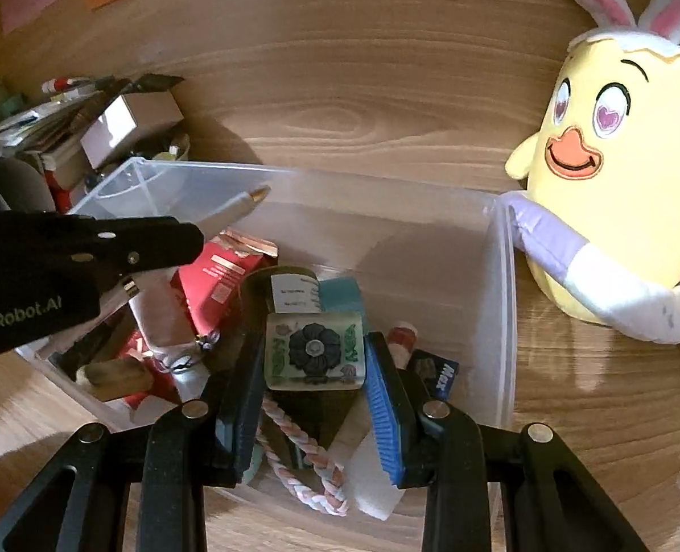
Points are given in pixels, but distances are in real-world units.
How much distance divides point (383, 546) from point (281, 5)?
0.340 meters

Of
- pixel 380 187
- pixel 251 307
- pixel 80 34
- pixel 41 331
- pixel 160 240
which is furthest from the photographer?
pixel 80 34

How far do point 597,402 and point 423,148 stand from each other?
0.229 metres

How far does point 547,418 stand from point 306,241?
0.598 ft

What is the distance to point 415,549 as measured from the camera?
119 millimetres

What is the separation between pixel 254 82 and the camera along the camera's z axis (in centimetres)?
25.7

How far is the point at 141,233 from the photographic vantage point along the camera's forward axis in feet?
0.395

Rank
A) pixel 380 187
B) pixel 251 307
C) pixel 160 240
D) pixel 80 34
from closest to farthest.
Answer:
pixel 160 240, pixel 251 307, pixel 380 187, pixel 80 34

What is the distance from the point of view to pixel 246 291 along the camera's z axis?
15.9 centimetres

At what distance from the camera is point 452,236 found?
0.190 m

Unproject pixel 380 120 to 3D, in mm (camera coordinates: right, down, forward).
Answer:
(35, -125, 265)

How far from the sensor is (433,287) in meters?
0.220

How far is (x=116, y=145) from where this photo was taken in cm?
23.4

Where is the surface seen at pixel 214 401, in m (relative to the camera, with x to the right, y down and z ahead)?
(-0.031, 0.033, 0.082)

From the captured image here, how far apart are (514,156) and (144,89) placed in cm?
31.3

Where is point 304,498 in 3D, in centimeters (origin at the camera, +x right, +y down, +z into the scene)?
(-1.3, 9.7, 13.1)

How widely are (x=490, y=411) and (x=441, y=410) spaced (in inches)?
1.28

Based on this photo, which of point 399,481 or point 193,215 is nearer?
point 399,481

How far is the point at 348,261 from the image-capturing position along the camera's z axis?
0.754 ft

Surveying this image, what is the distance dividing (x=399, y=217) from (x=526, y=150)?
0.137 metres

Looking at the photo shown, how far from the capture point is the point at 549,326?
0.638ft

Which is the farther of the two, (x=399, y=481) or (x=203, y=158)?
(x=203, y=158)
